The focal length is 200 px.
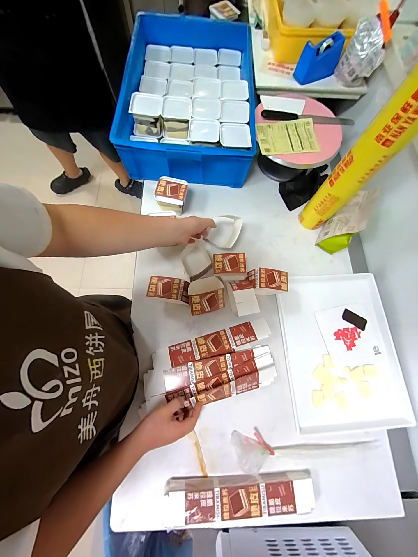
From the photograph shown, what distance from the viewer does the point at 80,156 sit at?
1523 millimetres

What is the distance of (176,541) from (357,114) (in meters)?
1.926

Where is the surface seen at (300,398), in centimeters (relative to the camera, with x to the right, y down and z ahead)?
(25.3, 33.1, 55.3)

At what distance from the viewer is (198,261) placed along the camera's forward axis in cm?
67.7

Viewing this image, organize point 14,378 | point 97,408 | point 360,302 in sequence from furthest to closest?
point 360,302 > point 97,408 > point 14,378

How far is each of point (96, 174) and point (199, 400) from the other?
1879 mm

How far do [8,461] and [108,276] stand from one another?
133.7cm

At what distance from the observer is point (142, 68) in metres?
0.749

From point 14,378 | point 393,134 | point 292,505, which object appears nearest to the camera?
point 14,378

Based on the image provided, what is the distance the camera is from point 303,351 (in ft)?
1.929

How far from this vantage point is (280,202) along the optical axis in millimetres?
743

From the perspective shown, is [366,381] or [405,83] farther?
[366,381]

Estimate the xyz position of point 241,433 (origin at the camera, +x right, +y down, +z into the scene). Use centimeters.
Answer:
(8.5, 40.7, 52.6)

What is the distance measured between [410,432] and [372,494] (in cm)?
19.3

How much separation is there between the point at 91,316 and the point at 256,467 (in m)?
0.535

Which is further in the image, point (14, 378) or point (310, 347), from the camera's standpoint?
point (310, 347)

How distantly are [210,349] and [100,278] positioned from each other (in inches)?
44.59

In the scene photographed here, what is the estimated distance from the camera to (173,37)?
790 millimetres

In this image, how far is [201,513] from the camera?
1.465 ft

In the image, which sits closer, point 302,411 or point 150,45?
point 302,411

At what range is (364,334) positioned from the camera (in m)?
0.607

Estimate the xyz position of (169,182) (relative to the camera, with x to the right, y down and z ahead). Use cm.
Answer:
(-12.5, -30.5, 63.9)

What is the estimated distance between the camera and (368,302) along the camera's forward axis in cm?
63.1
